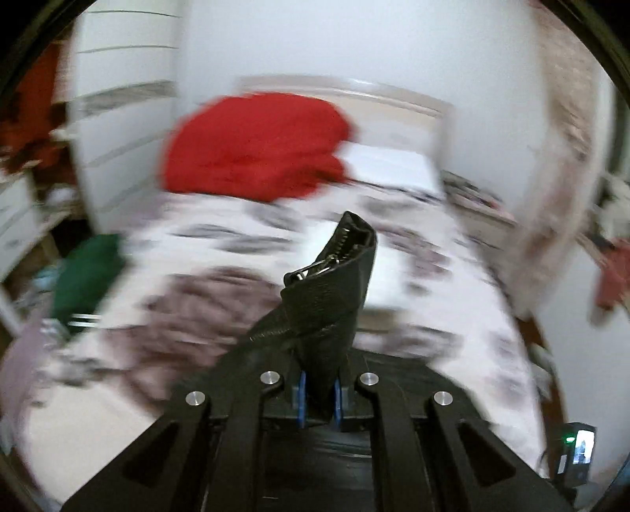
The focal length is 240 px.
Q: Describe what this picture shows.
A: A gripper holds up a black leather-like garment with a zipper in front of a bed with patterned bedding and a bunched red blanket, in a bedroom with pale walls.
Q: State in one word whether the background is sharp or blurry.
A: Blurry
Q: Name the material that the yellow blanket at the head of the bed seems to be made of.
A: The blanket at the head of the bed is red, not yellow, and it looks like a soft, fluffy fabric.
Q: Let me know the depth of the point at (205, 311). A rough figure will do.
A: 0.48 m
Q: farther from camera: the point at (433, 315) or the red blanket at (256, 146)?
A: the red blanket
